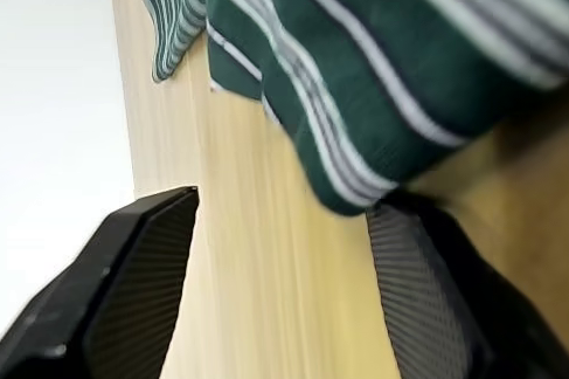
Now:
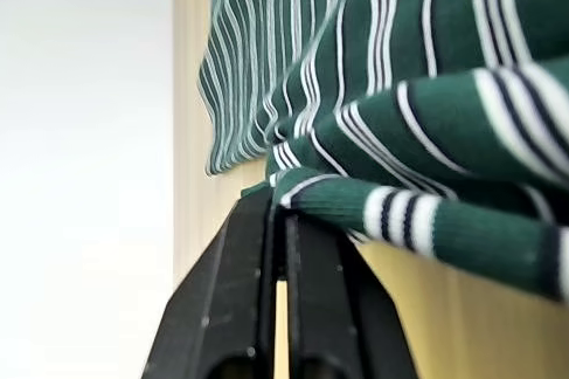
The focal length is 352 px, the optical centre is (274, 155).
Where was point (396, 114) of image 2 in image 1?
moved
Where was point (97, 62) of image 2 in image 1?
out of view
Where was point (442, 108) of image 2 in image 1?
moved
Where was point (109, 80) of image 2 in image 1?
out of view
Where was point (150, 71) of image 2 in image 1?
out of view
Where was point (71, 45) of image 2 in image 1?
out of view
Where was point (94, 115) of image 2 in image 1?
out of view
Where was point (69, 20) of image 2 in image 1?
out of view
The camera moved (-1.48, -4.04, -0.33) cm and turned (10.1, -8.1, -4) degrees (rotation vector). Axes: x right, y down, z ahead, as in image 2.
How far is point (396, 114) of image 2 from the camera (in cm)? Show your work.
Match in image 1: it moved, so can't triangulate
Depth ≈ 8.0 cm
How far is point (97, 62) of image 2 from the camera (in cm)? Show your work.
Match in image 1: out of view, so can't triangulate
Depth ≈ 66.7 cm
